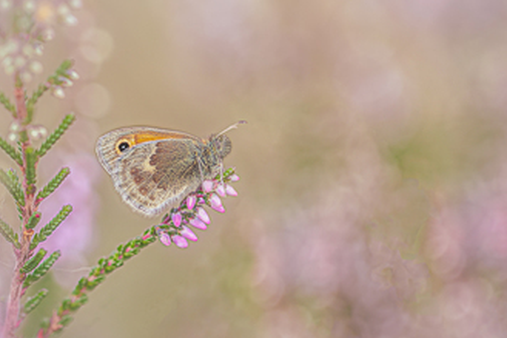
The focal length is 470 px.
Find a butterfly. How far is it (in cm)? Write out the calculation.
Location: (159, 164)
Endpoints: (104, 169), (230, 152)
Span in pixels = sqrt((230 - 104)**2 + (169 - 152)**2) = 127 px
True span ~ 2.1 cm
Distance from the camera = focal length * true span / span in pixels = 470 * 2.1 / 127 = 7.8 cm
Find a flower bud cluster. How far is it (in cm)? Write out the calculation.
Location: (194, 212)
Endpoints: (162, 243), (236, 175)
Span in pixels = sqrt((236 - 162)**2 + (243 - 175)**2) = 100 px
True span ~ 1.4 cm
Distance from the camera = focal length * true span / span in pixels = 470 * 1.4 / 100 = 6.6 cm
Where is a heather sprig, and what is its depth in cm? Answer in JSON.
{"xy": [133, 249], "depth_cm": 6.0}
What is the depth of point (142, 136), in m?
0.078
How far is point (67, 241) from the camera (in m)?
0.082
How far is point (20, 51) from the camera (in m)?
0.052
